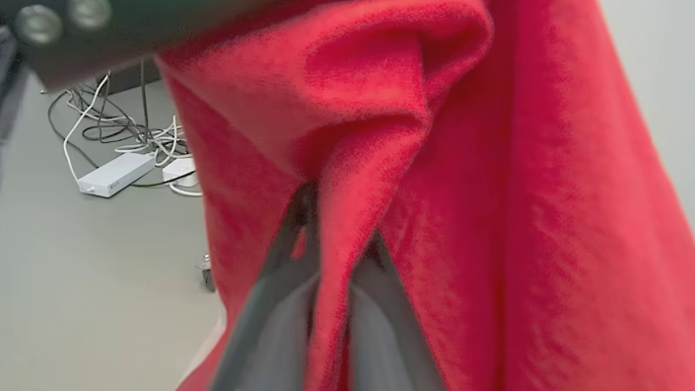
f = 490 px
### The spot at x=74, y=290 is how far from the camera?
35.3 inches

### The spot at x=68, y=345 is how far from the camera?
30.8 inches

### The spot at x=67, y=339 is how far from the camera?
31.3 inches

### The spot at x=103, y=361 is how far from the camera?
29.7 inches

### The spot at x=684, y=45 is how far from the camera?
19.7 inches

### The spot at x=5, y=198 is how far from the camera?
46.4 inches

